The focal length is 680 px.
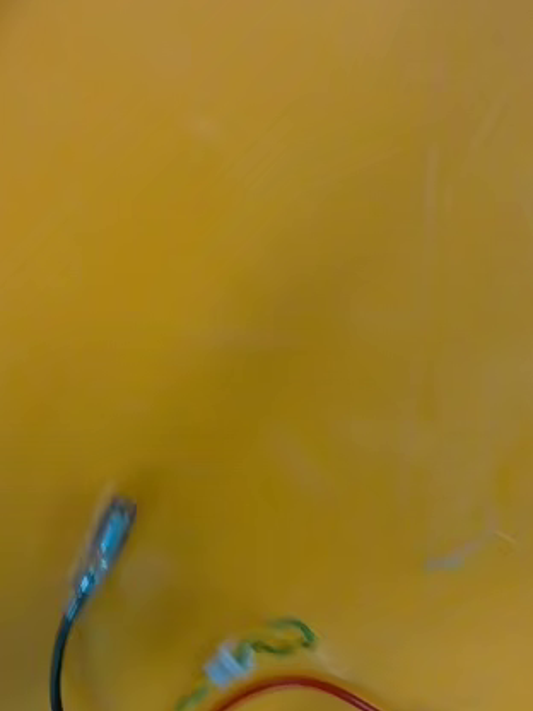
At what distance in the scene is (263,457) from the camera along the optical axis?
12.0 cm

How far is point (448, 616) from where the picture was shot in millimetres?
137

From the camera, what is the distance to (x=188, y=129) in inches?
4.10

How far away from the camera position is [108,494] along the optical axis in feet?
0.383

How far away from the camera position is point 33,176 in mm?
102

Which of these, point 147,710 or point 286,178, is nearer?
point 286,178

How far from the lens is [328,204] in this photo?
111 mm

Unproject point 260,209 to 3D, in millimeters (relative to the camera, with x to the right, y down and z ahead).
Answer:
(-1, -23, 109)

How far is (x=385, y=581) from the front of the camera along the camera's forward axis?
13.1cm

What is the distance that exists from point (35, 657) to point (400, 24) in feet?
0.412

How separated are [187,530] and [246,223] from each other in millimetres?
55

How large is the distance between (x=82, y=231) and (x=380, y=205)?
0.155 ft

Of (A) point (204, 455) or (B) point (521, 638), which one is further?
(B) point (521, 638)

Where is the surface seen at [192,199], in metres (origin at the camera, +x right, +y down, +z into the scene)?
(-0.012, -0.024, 0.107)

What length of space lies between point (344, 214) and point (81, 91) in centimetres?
4.4

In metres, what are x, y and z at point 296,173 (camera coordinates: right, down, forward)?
(0.005, -0.028, 0.109)

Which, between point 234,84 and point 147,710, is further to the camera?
point 147,710

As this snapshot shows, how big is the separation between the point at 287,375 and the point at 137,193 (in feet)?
0.125

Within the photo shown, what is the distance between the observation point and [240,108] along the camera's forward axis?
0.343 ft

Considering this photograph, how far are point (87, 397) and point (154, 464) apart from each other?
1.6cm

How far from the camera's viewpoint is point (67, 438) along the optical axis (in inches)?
4.44
